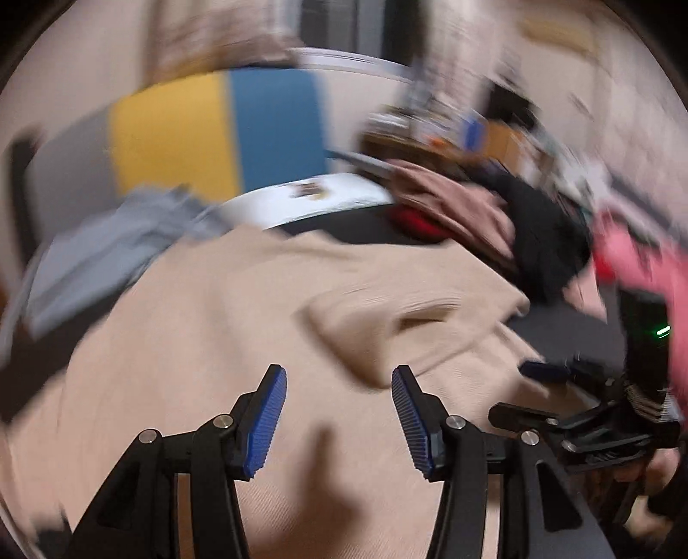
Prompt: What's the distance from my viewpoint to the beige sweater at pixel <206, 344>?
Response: The distance from the camera to the beige sweater at pixel <206, 344> is 8.6 inches.

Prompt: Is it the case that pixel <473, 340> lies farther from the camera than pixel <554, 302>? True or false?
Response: False

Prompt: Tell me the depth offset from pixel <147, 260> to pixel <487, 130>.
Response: The camera's distance to pixel <487, 130> is greater than its distance to pixel <147, 260> by 39.6 inches.

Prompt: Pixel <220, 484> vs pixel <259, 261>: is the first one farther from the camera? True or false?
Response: False

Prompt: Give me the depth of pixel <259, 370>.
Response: From where the picture was taken, pixel <259, 370> is about 8.0 inches away.

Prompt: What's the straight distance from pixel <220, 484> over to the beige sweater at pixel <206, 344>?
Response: The Euclidean distance from pixel <220, 484> to the beige sweater at pixel <206, 344> measures 7.5 inches.

